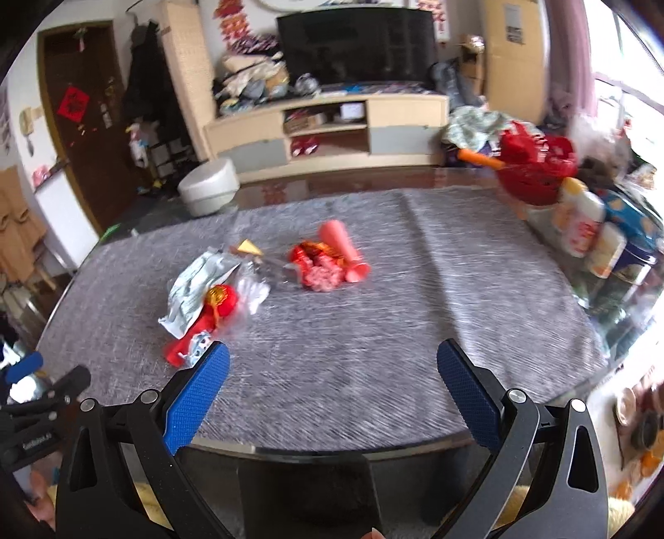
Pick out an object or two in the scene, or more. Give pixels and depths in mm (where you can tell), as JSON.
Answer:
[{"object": "cone", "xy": [345, 249], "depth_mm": 308}, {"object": "silver wrapper", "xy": [199, 282], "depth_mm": 274}, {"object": "tin", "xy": [589, 232]}, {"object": "red wrapper", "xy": [320, 265], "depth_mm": 296}, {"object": "red basket", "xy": [535, 166], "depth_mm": 316}]

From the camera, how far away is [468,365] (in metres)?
0.08

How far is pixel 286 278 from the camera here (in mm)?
306

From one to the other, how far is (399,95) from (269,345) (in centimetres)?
146.4

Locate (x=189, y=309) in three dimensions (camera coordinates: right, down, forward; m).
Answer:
(-0.153, 0.040, 0.243)

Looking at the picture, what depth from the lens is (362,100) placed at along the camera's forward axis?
1.21 m

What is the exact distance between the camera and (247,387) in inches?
8.73

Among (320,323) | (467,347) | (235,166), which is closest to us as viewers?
(467,347)

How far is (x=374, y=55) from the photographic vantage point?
48.95 inches

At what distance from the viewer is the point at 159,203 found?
1.64 meters

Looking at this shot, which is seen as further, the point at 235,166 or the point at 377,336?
the point at 235,166

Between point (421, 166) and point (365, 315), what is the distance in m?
1.49

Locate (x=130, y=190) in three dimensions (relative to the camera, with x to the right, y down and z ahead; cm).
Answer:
(-193.1, -79.3, 178.8)

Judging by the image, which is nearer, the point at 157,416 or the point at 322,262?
the point at 157,416

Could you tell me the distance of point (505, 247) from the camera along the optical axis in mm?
313

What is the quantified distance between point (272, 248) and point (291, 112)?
1364mm

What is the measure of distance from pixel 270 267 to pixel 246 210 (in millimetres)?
217

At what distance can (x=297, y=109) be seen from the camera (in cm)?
133.7
